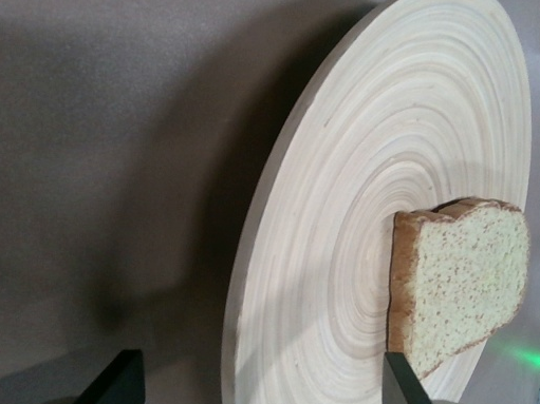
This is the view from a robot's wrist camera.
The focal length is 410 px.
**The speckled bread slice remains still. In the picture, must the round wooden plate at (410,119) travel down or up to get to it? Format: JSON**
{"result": "down"}

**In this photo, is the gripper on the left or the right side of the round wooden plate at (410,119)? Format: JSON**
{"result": "left"}

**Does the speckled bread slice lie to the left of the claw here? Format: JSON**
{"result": false}

